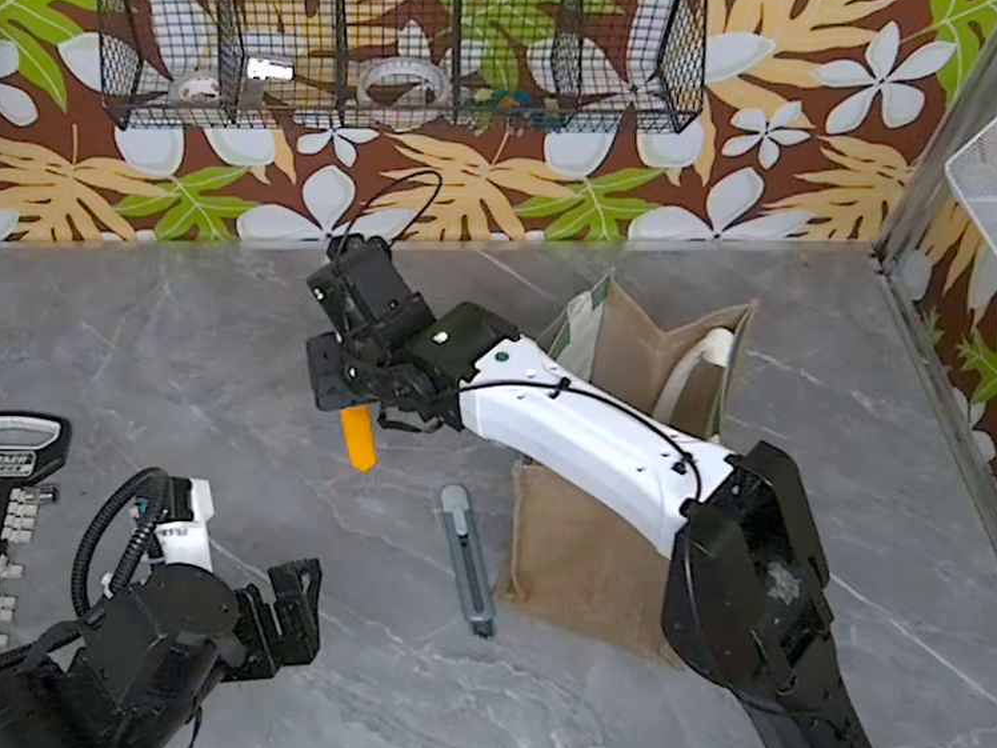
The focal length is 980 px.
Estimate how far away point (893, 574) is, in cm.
95.4
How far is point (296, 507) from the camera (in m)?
1.006
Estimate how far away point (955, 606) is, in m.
0.940
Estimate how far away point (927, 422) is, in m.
1.079
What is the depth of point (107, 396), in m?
1.088
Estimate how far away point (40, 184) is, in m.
1.191
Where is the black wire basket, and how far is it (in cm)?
(477, 23), 98.2 cm
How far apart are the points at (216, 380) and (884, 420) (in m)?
0.739
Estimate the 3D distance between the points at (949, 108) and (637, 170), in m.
0.347
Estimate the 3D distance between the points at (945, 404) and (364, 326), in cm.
78.0
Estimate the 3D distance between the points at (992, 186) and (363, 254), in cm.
76.8
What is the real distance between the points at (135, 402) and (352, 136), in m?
0.395
